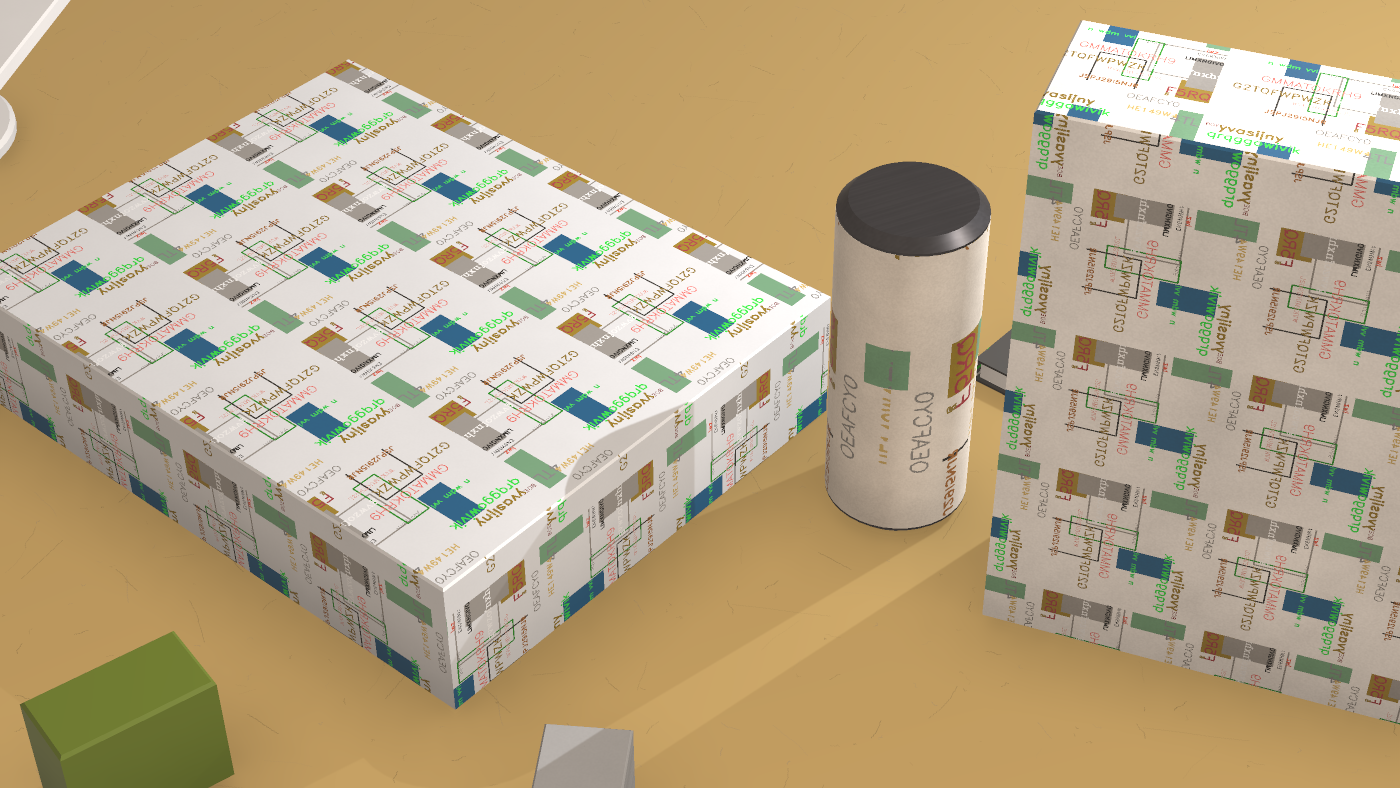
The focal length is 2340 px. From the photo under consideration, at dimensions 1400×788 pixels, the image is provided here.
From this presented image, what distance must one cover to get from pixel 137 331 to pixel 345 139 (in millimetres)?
142

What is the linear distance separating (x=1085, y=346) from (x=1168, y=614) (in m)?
0.113

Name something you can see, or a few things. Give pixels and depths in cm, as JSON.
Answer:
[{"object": "can", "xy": [904, 343], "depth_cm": 80.4}, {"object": "box", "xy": [406, 367], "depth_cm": 85.0}]

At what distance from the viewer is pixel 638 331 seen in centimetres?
86.5

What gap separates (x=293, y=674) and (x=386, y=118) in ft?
0.882

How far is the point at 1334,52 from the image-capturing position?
3.681ft

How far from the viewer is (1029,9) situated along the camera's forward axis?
115.4 centimetres

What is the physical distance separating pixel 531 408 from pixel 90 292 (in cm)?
18.4

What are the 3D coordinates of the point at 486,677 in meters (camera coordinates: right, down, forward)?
(-0.073, 0.098, 0.804)

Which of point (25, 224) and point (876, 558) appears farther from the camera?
point (25, 224)

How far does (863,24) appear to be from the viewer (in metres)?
1.144

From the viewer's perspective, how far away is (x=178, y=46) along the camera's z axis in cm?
113.1

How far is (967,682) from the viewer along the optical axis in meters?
0.808

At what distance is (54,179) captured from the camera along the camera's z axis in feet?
3.426

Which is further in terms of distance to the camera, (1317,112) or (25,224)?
(25,224)

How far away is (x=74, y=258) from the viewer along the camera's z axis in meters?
0.902

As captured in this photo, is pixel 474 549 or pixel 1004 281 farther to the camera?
pixel 1004 281

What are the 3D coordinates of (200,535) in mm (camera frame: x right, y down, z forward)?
(-184, 52, 862)
